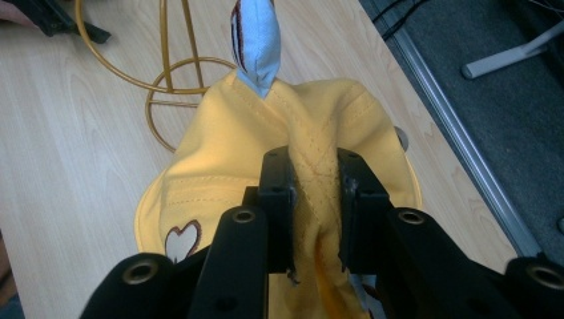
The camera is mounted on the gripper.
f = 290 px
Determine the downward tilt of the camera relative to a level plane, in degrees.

approximately 72 deg

